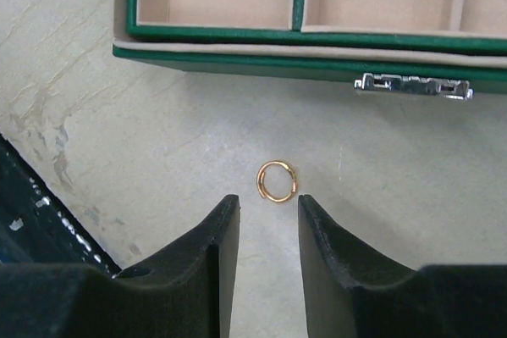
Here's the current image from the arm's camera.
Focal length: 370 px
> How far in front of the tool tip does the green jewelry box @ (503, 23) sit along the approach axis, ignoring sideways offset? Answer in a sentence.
Moving straight along its axis, the tool tip reaches the level of the green jewelry box @ (503, 23) after 27 mm.
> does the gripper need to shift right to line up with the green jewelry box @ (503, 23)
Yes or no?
Yes
